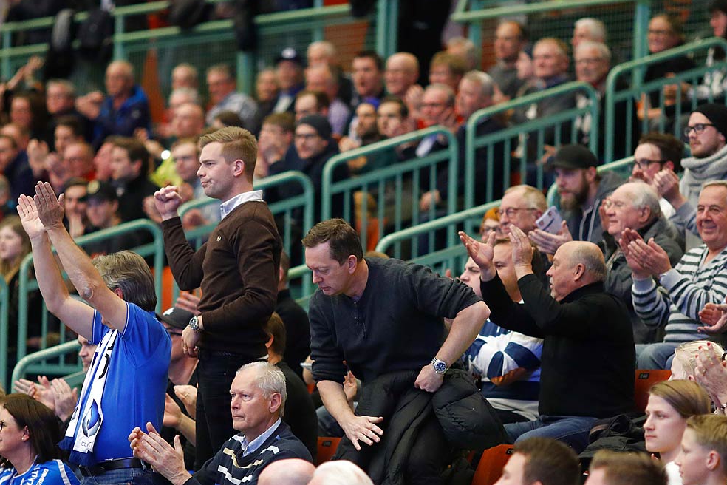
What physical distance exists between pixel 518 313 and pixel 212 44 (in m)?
14.1

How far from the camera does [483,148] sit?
21.4m

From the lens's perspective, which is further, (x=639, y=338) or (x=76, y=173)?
(x=76, y=173)

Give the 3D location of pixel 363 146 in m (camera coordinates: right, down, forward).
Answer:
(0.00, -0.61, 21.44)

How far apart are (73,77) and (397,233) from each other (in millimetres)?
12295

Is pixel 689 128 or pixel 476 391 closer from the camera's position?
pixel 476 391

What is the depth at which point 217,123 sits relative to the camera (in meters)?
24.0

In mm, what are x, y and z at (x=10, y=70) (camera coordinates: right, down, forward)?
(-3292, -1603, 31434)

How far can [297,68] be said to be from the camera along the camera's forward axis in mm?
24790

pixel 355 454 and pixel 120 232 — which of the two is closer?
pixel 355 454

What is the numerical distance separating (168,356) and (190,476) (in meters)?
1.20

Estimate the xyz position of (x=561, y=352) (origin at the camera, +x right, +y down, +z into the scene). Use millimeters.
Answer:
(853, 473, 14541)

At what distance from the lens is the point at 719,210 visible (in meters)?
15.6

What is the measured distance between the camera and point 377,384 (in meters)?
13.6

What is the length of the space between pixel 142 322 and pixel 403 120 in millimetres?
8265

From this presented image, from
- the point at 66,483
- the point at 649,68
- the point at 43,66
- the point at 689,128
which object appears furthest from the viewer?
the point at 43,66

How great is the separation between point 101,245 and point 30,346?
1606mm

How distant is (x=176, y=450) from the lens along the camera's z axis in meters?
12.1

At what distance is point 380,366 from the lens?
13.7 meters

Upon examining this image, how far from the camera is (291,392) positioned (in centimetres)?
1399

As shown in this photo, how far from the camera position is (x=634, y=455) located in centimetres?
986

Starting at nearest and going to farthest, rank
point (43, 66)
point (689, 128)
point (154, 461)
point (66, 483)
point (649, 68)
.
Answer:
point (154, 461) → point (66, 483) → point (689, 128) → point (649, 68) → point (43, 66)

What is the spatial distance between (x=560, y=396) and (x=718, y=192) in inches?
68.3
